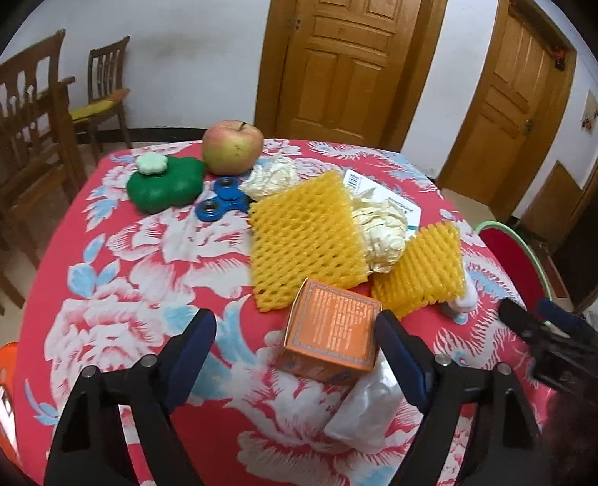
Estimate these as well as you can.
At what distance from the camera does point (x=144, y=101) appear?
1.228 m
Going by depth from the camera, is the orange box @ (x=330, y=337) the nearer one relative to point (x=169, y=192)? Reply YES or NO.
YES
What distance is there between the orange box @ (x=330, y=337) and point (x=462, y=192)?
2.216 m
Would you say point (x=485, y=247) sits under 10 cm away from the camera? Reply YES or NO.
NO
